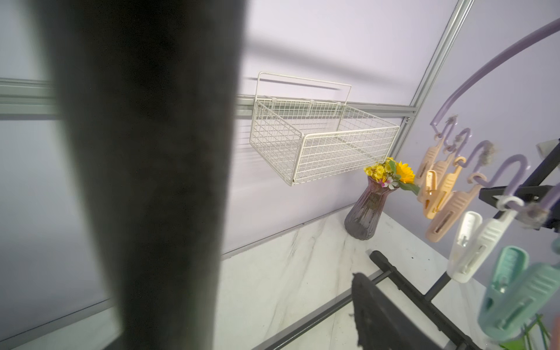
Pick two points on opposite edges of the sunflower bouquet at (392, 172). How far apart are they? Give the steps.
Actual span ≈ 7.0 cm
Edges: (389, 187), (396, 162)
Apparent span = √((396 − 389)² + (187 − 162)²) = 26 px
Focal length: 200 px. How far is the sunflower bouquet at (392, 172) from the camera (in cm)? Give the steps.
Distance from the camera = focal length × actual span ÷ apparent span = 200 × 7.0 ÷ 26 = 53.8 cm
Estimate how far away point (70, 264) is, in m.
0.347
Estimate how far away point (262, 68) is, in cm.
36.3
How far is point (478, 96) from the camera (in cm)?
61.4
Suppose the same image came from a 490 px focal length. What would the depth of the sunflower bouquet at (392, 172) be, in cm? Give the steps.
Distance from the camera = focal length × actual span ÷ apparent span = 490 × 7.0 ÷ 26 = 131.9 cm
